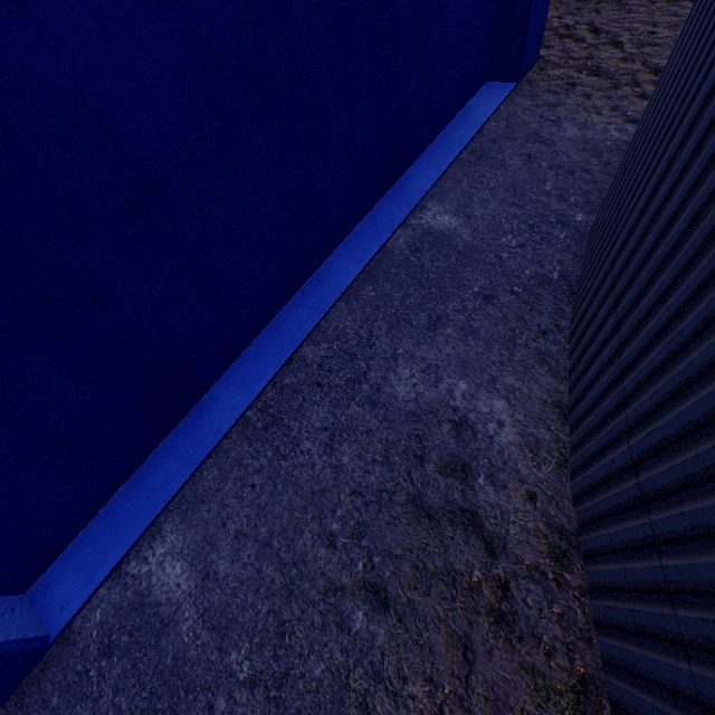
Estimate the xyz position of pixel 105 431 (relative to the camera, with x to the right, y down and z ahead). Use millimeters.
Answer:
(-2082, 614, 2955)

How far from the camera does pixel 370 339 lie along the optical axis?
12.5 feet

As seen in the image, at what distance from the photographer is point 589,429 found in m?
2.53

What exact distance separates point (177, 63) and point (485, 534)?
12.7 feet

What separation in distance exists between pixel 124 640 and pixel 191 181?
11.5 ft

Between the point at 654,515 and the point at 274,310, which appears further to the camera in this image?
the point at 274,310

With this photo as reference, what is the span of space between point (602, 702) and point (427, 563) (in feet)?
3.92

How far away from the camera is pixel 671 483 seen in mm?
1589

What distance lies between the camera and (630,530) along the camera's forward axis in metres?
1.91

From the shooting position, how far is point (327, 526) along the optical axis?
289 cm

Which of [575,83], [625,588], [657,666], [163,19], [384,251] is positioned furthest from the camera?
[575,83]

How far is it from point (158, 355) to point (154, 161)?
150 centimetres

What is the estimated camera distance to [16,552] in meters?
2.75

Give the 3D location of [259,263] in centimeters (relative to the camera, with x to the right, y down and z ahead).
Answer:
(-98, -95, 359)

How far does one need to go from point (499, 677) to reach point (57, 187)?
400 cm

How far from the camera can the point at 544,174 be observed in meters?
4.71

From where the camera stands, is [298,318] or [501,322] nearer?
[501,322]

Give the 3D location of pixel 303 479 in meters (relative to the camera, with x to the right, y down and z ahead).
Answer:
(-0.47, 1.07, 3.13)

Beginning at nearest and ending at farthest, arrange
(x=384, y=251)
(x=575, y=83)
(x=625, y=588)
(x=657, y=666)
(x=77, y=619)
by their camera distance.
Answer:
1. (x=657, y=666)
2. (x=625, y=588)
3. (x=77, y=619)
4. (x=384, y=251)
5. (x=575, y=83)

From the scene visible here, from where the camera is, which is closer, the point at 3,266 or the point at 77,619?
the point at 3,266

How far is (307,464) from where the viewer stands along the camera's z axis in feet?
10.5

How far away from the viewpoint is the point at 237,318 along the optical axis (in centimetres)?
365

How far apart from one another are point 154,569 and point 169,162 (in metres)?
3.16
